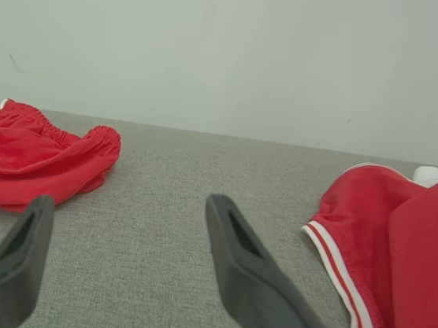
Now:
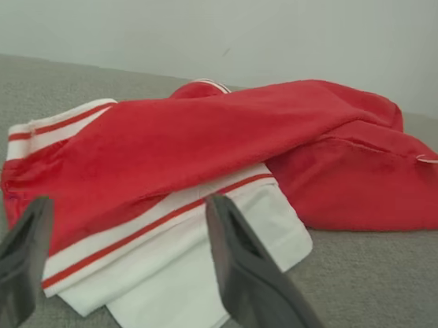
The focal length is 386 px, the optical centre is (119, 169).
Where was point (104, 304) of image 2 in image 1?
out of view
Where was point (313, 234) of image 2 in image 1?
out of view
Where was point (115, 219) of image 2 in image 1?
hidden
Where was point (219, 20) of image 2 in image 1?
[351, 89]
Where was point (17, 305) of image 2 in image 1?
on the gripper
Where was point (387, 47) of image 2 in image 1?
out of view
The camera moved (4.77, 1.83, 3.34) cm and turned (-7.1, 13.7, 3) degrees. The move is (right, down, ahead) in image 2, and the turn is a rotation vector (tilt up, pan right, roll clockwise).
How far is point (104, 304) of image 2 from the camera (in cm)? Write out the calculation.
Same point in image 1: out of view, so can't triangulate
Estimated depth ≈ 18.0 cm
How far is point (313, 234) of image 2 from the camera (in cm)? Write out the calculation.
Same point in image 1: out of view, so can't triangulate
Estimated depth ≈ 24.7 cm
